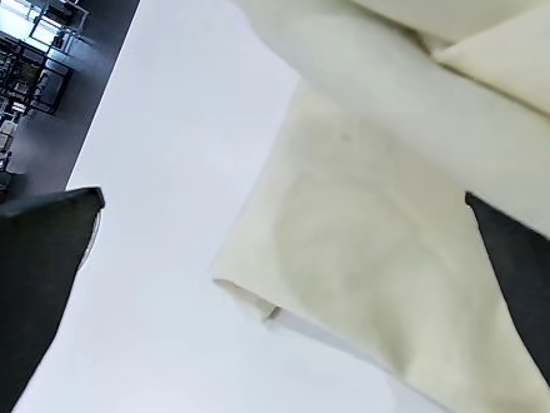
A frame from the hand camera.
estimated 3D distance, the surface at column 346, row 199 to the surface at column 406, row 190 (millimetres): 23
camera range to the surface at column 313, row 209 (millimetres): 144
depth to the surface at column 406, row 190 (millimetres): 118
